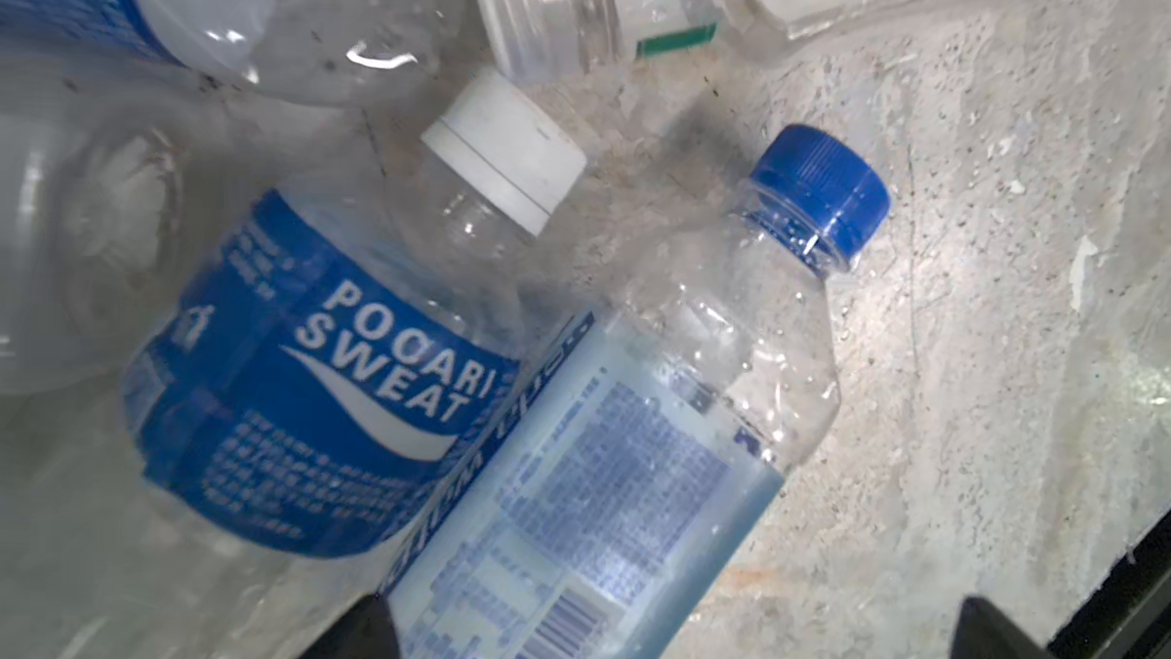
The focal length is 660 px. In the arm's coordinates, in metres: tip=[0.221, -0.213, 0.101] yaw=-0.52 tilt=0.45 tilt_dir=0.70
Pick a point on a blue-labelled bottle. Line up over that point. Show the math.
Blue-labelled bottle: pixel (591, 535)
Spot straight below the gripper: (636, 516)
Error right in the picture ≈ -0.009 m
Error up in the picture ≈ -0.003 m
Picture right, in the arm's axes = (cos(yaw), sin(yaw)) = (cos(-0.52), sin(-0.52)) = (0.868, -0.497)
Picture up, in the arm's axes = (-sin(yaw), cos(yaw)) = (0.497, 0.868)
Move = error right * picture right + error up * picture up = -0.009 * (0.868, -0.497) + (-0.003) * (0.497, 0.868) = (-0.009, 0.002) m
New position = tip + move = (0.221, -0.213) + (-0.009, 0.002) = (0.212, -0.211) m
Distance to move = sqrt((-0.009)^2 + 0.002^2) = 0.009 m
Lined up before moving (within 0.02 m)? 0.009 < 0.02, so yes
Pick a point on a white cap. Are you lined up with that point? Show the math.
White cap: pixel (494, 137)
Spot straight below the gripper: (636, 516)
Error right in the picture ≈ -0.027 m
Error up in the picture ≈ 0.070 m
Picture right, in the arm's axes = (cos(yaw), sin(yaw)) = (cos(-0.52), sin(-0.52)) = (0.868, -0.497)
Picture up, in the arm's axes = (-sin(yaw), cos(yaw)) = (0.497, 0.868)
Move = error right * picture right + error up * picture up = -0.027 * (0.868, -0.497) + 0.070 * (0.497, 0.868) = (0.011, 0.074) m
New position = tip + move = (0.221, -0.213) + (0.011, 0.074) = (0.232, -0.139) m
Distance to move = sqrt(0.011^2 + 0.074^2) = 0.075 m
Lined up (within 0.02 m)? 0.075 >= 0.02, so no
